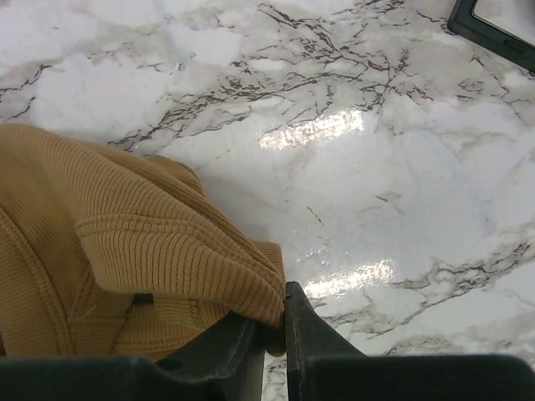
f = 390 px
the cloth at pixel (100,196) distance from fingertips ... 7.4 centimeters
